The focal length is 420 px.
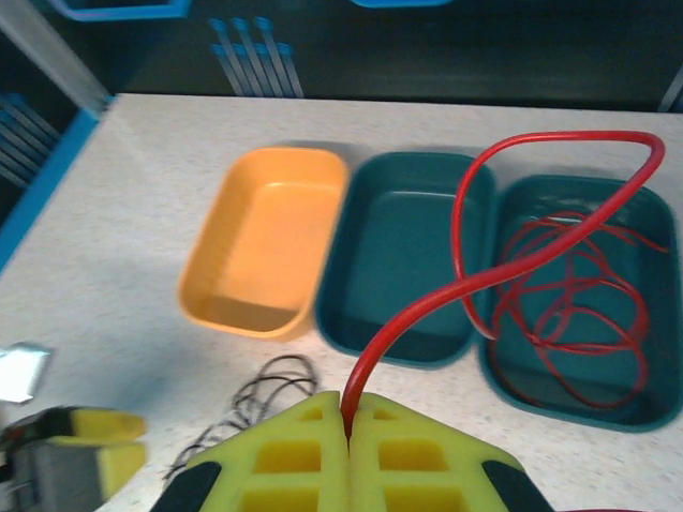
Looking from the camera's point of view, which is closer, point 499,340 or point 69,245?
point 499,340

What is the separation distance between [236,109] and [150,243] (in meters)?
0.262

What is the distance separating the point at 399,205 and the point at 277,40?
29.8 centimetres

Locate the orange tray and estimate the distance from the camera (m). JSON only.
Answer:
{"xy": [267, 240], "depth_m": 0.552}

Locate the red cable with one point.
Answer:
(578, 135)

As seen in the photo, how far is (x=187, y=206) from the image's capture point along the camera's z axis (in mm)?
616

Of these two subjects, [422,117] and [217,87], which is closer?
[422,117]

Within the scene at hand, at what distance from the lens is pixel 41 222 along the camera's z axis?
66.6 cm

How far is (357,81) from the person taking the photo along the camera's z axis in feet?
2.029

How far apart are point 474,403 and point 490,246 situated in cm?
15.6

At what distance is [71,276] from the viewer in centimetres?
60.0

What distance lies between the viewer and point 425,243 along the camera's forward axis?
1.639 ft

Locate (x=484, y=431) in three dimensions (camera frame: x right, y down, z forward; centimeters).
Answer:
(13.7, 16.9, 39.9)

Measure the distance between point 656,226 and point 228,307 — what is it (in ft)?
1.545

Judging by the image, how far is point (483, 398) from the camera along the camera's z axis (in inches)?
16.24

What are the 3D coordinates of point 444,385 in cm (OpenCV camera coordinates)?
(10.5, 13.2, 42.7)

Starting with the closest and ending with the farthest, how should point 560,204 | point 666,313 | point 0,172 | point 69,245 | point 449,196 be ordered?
point 666,313 < point 560,204 < point 449,196 < point 69,245 < point 0,172

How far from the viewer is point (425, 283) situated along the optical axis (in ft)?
1.563

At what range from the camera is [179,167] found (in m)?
0.656
